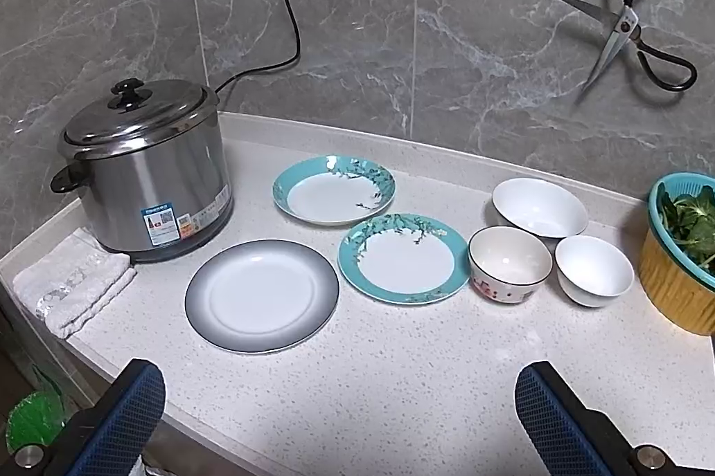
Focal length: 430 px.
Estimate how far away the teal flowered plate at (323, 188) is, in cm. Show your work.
Physical size: about 22.8 cm
Edge pixels: (272, 190), (394, 190)
Size in pixels = 394 - 272 = 122 px
Depth = focal length * physical size / size in pixels = 430 * 22.8 / 122 = 80.4 cm
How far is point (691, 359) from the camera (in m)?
0.467
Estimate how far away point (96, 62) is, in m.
0.655
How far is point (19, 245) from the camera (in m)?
0.604
